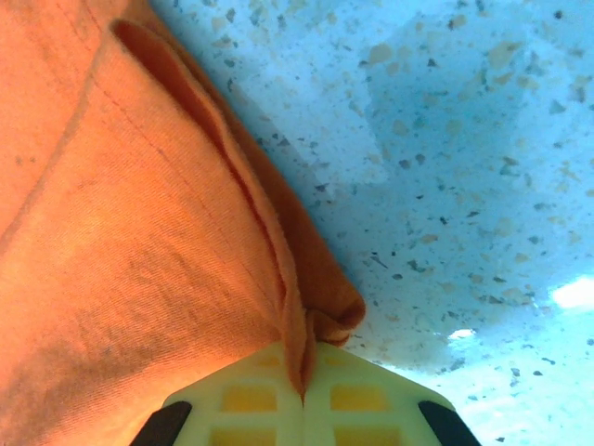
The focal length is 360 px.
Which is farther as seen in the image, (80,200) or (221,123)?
(80,200)

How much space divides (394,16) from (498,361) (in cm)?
7.8

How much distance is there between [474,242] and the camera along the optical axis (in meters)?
0.076

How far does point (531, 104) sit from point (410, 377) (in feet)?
0.222

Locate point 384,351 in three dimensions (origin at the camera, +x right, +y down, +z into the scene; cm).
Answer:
(2.2, 3.2, 9.2)

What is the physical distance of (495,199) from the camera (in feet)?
0.236

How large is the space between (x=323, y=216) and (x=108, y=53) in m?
0.062

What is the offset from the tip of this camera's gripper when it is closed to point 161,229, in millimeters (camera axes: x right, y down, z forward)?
(-38, -34, 4)

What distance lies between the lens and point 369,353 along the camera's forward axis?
94 millimetres

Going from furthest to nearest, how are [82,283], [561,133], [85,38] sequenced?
[82,283], [85,38], [561,133]

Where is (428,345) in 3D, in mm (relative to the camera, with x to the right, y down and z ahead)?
(31, 29, 87)

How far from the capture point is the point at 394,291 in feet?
0.280

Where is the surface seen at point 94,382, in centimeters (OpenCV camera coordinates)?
(-6.8, 5.1, 11.9)

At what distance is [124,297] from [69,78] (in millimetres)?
62

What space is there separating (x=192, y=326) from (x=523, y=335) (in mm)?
82

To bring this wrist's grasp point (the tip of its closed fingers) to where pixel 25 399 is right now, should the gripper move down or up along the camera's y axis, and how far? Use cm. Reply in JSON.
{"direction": "down", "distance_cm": 3.0}

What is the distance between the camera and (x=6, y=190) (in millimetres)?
115

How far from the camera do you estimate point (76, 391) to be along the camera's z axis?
0.123 m

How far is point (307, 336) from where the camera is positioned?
0.083 metres

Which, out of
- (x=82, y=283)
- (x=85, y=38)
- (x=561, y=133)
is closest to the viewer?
(x=561, y=133)

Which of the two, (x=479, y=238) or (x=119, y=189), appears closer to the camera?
(x=479, y=238)

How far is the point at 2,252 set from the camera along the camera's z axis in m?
0.119

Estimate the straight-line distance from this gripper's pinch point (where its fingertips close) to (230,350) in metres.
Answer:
0.021

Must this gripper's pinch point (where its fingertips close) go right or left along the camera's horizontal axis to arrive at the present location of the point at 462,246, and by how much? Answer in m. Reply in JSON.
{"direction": "right", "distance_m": 0.034}

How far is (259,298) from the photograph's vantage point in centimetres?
9.2

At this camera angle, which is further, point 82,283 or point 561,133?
point 82,283

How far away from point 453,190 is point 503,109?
17 millimetres
